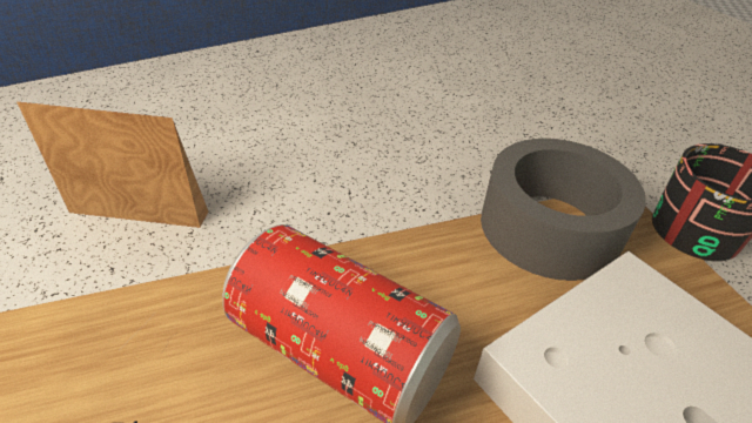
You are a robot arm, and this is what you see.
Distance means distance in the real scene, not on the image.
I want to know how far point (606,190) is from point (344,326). 244 millimetres
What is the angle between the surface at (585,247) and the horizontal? 90°
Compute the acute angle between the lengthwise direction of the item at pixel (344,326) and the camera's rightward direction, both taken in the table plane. 33°
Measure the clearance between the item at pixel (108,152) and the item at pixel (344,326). 89 millimetres
